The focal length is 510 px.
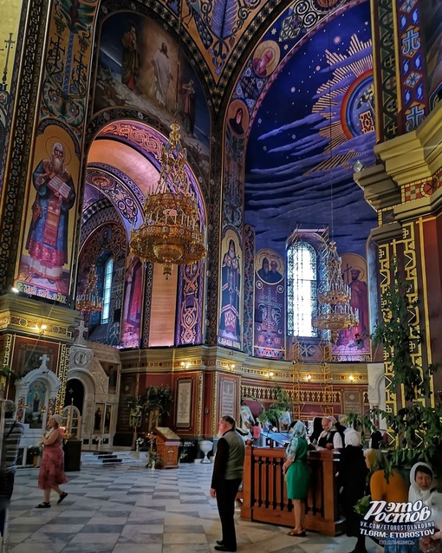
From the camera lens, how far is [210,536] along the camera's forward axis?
576 cm

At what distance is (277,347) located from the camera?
832 inches

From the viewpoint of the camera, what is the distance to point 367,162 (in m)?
21.5

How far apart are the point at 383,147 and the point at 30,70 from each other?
1038 centimetres

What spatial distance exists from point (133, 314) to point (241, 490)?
12.6 m

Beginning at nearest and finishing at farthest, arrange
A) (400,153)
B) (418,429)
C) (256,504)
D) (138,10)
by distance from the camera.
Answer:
(418,429)
(400,153)
(256,504)
(138,10)

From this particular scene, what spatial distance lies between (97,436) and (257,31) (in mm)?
15708

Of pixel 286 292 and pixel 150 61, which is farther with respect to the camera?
pixel 286 292

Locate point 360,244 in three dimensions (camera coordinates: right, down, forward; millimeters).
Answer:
(5975, -1350, 21844)

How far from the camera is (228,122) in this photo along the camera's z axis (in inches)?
779

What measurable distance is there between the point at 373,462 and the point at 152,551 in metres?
2.34

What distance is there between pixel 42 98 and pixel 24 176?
2156mm

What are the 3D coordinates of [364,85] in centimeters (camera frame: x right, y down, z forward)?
(573, -764, 2045)

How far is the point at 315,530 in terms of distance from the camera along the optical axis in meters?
6.15

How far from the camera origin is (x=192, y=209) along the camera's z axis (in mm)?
11812

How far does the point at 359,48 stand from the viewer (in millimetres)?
19547

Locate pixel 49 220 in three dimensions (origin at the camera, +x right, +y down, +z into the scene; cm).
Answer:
(-426, -139, 1273)

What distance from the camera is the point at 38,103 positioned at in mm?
12680

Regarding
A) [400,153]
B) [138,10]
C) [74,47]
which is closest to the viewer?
[400,153]

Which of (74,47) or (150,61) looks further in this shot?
(150,61)

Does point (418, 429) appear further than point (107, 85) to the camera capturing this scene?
No

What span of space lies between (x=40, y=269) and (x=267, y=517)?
825cm

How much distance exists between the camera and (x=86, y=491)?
28.7 ft
